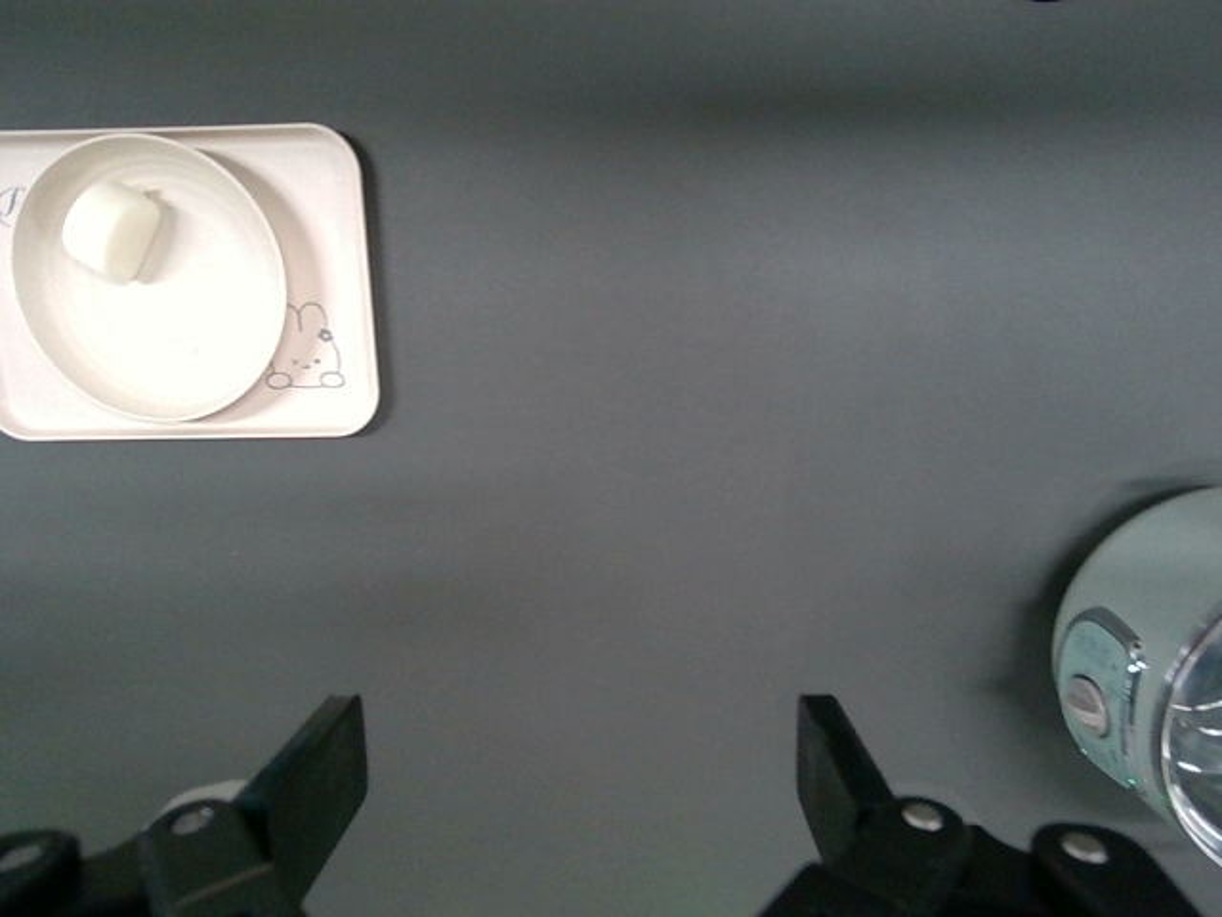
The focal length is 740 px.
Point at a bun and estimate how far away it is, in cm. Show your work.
Pixel: (113, 230)
Opposite edges: (92, 267), (132, 187)
Span in the image = √((132 - 92)² + (267 - 187)²) = 89 px
Actual span ≈ 6.3 cm
Depth = focal length × actual span / span in the image = 740 × 6.3 / 89 = 52.4 cm
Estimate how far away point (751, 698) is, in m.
0.602
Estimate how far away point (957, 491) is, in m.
0.561
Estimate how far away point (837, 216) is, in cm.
52.2
